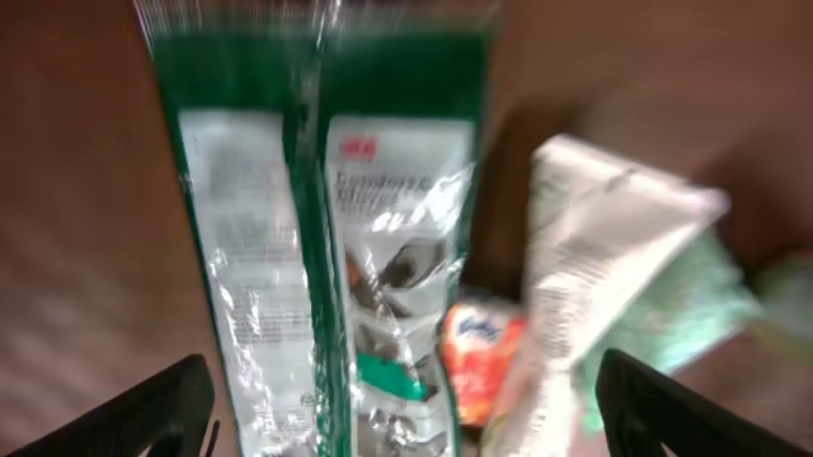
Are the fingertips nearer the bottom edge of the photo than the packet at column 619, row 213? Yes
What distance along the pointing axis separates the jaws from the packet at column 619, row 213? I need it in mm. Approx. 93 mm
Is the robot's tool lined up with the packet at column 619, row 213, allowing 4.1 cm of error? No
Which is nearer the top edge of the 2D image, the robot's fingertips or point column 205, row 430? The robot's fingertips
